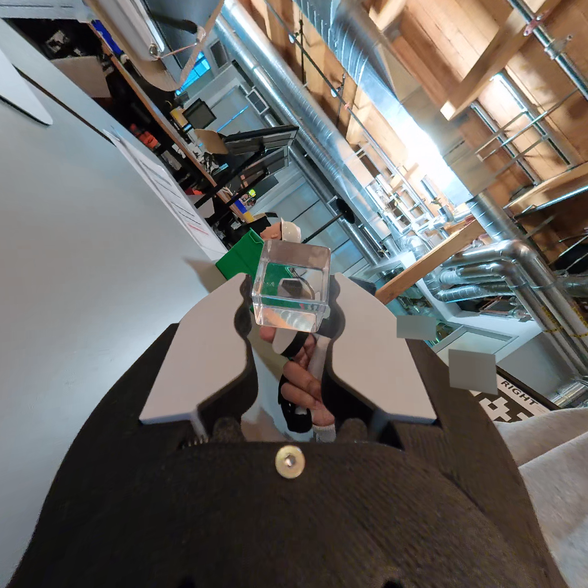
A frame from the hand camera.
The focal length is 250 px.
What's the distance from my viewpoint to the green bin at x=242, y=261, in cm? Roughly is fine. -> 49
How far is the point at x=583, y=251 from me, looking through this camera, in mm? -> 2449
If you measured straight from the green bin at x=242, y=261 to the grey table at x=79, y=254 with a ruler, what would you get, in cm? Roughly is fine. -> 31
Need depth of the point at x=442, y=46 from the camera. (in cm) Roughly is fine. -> 255
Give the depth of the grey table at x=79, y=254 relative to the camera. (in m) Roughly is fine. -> 0.18
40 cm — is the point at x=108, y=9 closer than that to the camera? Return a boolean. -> true
